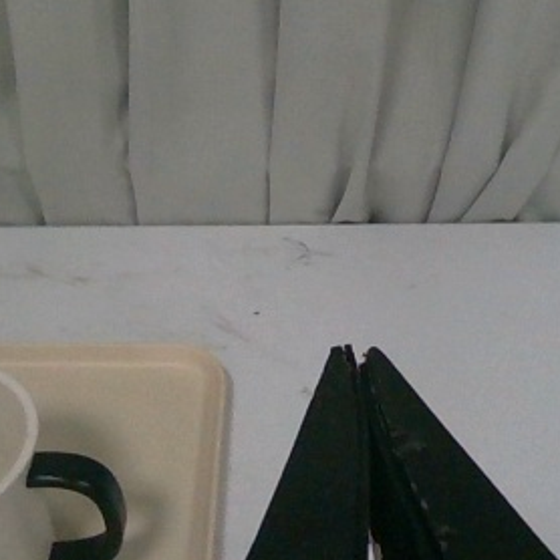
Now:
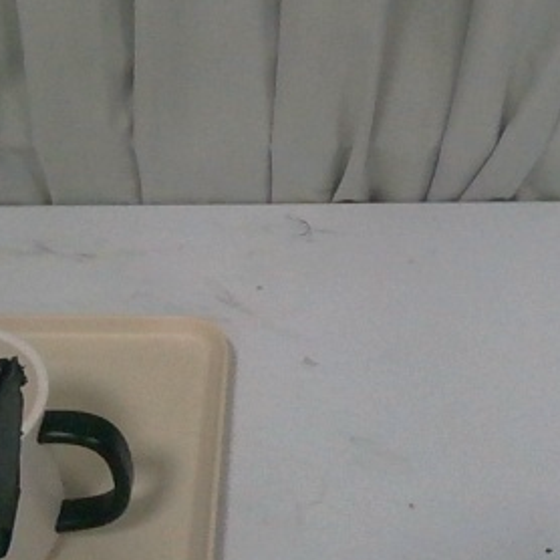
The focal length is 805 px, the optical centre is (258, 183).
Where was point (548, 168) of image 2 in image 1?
[552, 188]
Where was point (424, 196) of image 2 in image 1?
[424, 217]
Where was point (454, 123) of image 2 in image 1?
[455, 144]
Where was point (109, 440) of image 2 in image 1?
[101, 482]
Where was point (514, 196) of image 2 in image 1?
[517, 217]
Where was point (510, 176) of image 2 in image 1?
[513, 197]
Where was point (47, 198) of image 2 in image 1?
[40, 219]
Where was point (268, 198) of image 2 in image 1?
[266, 219]
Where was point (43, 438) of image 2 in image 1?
[32, 482]
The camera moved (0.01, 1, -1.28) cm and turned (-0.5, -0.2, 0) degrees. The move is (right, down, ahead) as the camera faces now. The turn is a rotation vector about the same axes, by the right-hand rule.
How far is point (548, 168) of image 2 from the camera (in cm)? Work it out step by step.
Match in image 1: (552, 188)
Lens distortion: small
Without the rotation = (552, 188) rotated by (0.5, 0.2, 0) degrees = (555, 181)
Disparity in y = 181 - 168 = 13 px
Pixels from centre = 181 - 183 = -2 px
Depth = (focal length * move down - pixels from centre * move ahead) / disparity = (805 * 1 - (-2) * (-1.28)) / 13 = (805 - 2.56) / 13 = 802.44 / 13 = 61.7 cm
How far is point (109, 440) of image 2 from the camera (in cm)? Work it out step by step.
Match in image 1: (101, 482)
Lens distortion: small
Without the rotation = (101, 482) rotated by (0.5, 0.2, 0) degrees = (104, 474)
Disparity in y = 474 - 440 = 34 px
Pixels from centre = 474 - 183 = 291 px
Depth = (focal length * move down - pixels from centre * move ahead) / disparity = (805 * 1 - 291 * (-1.28)) / 34 = (805 - (-372.48)) / 34 = 1177.48 / 34 = 34.6 cm
